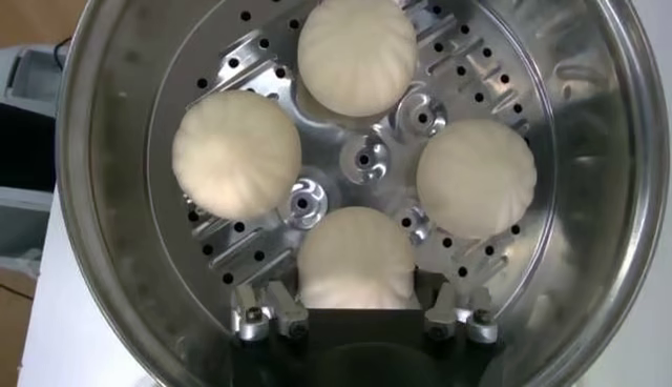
### What distance separates the point at <597, 84> from the camera, in centimeters? Digits only.
19.8

### So how far away from us is the steamer located at <116, 126> in this picture, in centimeters? Digits only.
18.2

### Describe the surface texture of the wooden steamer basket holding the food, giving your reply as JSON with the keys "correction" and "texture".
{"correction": "The steamer is metal, not wooden.", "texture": "smooth and shiny, with small holes and raised ridges in its base"}

### Which is at less depth: the point at <75, 117> or the point at <551, 305>?
point at <75, 117>

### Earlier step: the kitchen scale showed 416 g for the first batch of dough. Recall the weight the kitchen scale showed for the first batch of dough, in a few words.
416 g

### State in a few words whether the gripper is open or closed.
Open, around a bun

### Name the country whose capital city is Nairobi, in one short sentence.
Nairobi is the capital of Kenya.

### What is the Euclidean distance between the spot located at <236, 155> and the point at <551, 305>, in centimeters? Digits only.
20.1

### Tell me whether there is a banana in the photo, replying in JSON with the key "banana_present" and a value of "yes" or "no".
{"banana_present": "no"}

